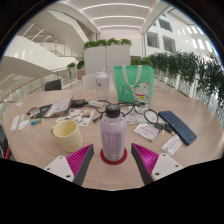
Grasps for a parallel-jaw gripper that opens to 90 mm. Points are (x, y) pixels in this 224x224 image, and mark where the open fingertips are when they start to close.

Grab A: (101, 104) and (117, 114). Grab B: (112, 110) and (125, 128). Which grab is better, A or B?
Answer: B

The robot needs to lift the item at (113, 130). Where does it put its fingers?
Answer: [[98, 120], [119, 113]]

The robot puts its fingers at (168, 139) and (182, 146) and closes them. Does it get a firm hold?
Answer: Yes

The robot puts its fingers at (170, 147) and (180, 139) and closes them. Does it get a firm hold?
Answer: No

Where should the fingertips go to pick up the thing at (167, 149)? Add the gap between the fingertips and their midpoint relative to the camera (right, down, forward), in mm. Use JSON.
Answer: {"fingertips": [[166, 141], [179, 150]], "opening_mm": 74, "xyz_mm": [237, 136, 260]}

